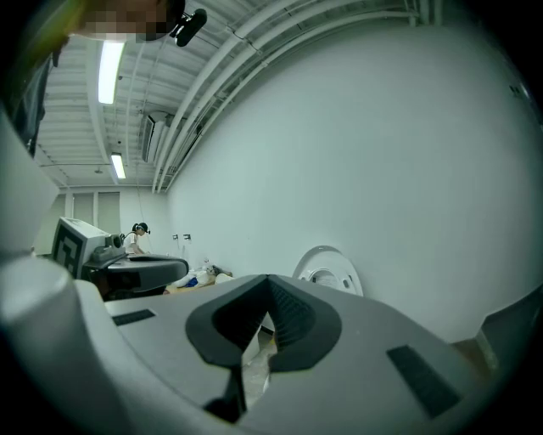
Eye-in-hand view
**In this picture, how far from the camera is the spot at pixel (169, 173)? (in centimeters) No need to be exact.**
Roughly 254 centimeters

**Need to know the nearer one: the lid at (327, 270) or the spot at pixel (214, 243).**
The lid at (327, 270)

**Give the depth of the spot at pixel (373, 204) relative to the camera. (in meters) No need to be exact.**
Roughly 0.54 meters

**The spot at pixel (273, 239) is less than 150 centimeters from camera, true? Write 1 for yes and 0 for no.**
1

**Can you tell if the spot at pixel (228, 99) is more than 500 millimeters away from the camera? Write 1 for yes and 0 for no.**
1

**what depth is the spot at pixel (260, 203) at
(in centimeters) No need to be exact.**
Roughly 100 centimeters

